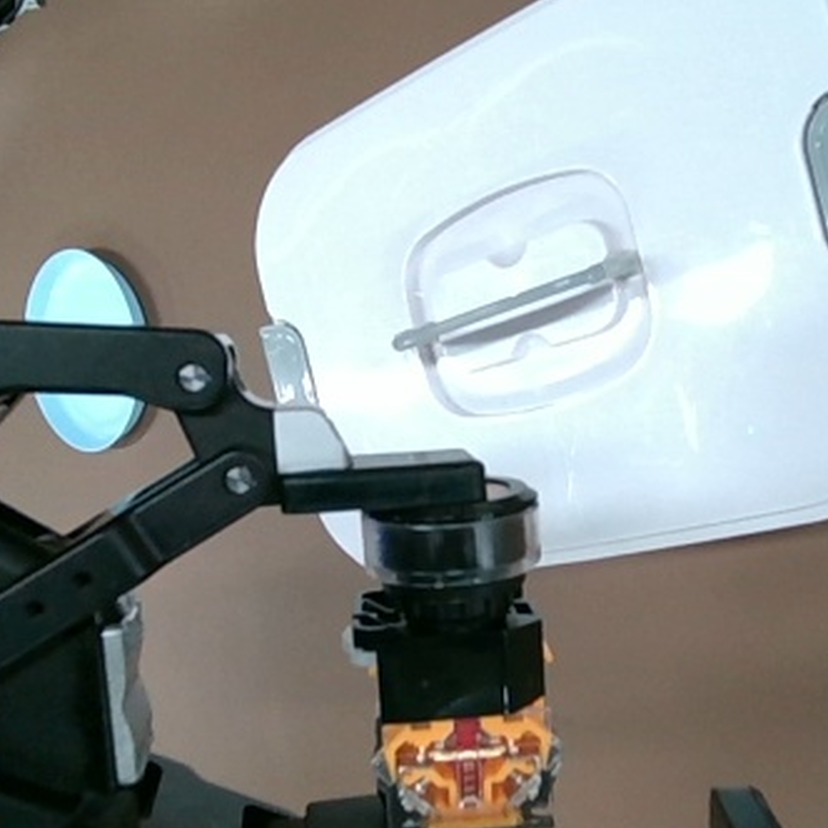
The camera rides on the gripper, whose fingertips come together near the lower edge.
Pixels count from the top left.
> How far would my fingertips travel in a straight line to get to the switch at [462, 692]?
Around 42 mm, I'd say.
